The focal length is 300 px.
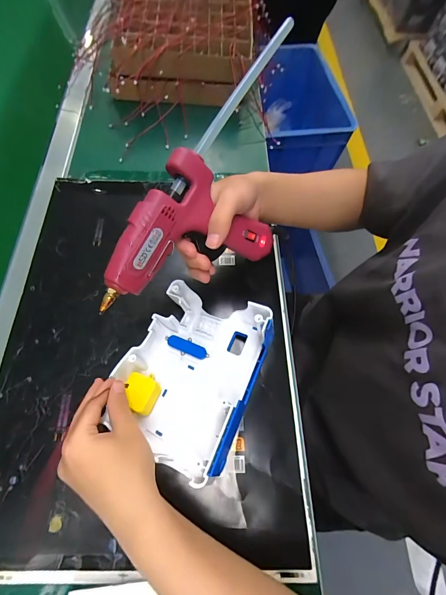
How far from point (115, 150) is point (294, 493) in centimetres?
57.8

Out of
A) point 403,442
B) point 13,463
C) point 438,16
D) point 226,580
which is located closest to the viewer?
point 226,580

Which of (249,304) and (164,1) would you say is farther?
(164,1)

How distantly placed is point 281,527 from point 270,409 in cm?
11.0

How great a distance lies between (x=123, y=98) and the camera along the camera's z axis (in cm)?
52.6

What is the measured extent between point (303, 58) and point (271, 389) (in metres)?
1.094

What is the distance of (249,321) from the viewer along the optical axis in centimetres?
38.0

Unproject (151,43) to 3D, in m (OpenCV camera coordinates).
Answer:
(-0.126, -0.442, 0.458)

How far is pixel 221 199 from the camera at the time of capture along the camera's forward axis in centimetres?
28.1

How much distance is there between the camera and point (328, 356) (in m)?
0.395

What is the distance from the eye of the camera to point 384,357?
0.291 metres

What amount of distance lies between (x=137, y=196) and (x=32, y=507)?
1.389 ft

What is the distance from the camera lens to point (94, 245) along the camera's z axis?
0.430 m

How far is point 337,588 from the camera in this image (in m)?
0.599

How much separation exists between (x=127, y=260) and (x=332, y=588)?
2.304 ft

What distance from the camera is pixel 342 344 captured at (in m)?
0.365

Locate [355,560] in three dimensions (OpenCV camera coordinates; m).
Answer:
(0.242, 0.484, 0.633)

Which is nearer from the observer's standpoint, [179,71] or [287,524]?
[287,524]

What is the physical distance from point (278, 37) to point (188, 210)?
23.9cm

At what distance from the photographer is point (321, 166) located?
90.4cm

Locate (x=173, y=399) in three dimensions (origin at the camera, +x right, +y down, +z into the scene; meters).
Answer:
(-0.061, 0.112, 0.347)

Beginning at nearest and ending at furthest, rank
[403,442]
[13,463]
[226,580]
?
[226,580], [403,442], [13,463]

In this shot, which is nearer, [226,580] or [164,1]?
[226,580]
